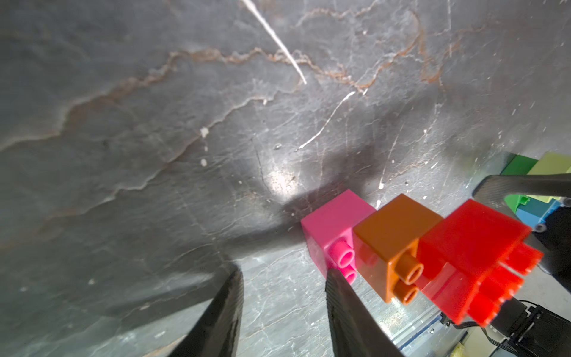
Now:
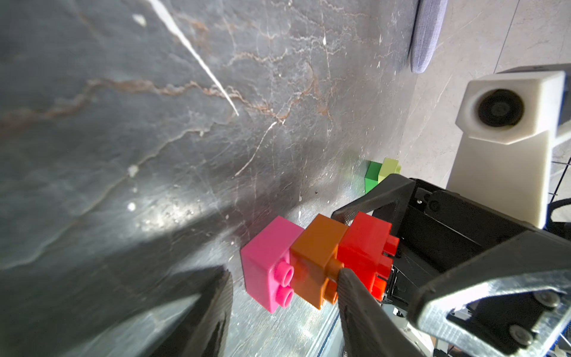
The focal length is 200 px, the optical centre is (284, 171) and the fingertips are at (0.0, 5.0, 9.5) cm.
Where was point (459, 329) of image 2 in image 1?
out of view
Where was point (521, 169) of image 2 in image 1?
out of view
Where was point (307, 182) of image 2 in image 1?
[394, 168]
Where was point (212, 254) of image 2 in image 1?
[272, 219]
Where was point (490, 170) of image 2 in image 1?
out of view
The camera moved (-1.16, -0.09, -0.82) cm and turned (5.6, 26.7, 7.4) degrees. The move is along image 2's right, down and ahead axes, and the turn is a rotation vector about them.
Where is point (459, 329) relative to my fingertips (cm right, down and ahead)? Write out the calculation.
Same point in image 1: out of view, so can't triangulate
Estimated depth ≈ 9.0 cm
Right of the camera ≈ 7.9 cm
Down from the camera ≈ 6.7 cm
From the fingertips = (right, down, depth) − fingertips = (7.9, 6.7, 9.0) − (0.0, 5.0, 9.5) = (7.9, 1.7, -0.5) cm
Between the fingers? no
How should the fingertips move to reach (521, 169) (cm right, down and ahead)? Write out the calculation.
Same point in image 1: out of view, so can't triangulate
Estimated depth ≈ 11.6 cm
Right of the camera = (x − centre x) × depth / focal length = (521 − 284) × 11.6 / 200 = 13.7 cm
Down from the camera = (y − centre y) × depth / focal length = (169 − 171) × 11.6 / 200 = -0.1 cm
From the fingertips = (right, down, depth) − fingertips = (13.7, -0.1, 11.6) − (0.0, 5.0, 9.5) = (13.7, -5.1, 2.1) cm
Between the fingers? no
